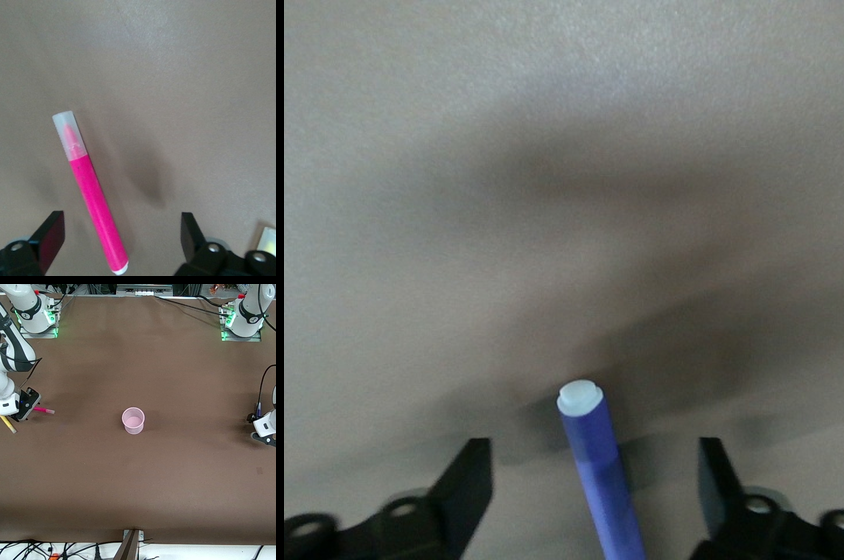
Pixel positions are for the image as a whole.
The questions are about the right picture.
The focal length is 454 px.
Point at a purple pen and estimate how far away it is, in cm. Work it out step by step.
Location: (603, 473)
Opposite edges: (580, 479), (623, 466)
Size in pixels = sqrt((623 - 580)^2 + (479 - 466)^2) = 45 px
Actual size ≈ 1.5 cm
Distance from the camera = focal length * actual size / size in pixels = 454 * 1.5 / 45 = 15.1 cm
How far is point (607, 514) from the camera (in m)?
0.16
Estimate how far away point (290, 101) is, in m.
0.12
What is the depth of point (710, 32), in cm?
11.2
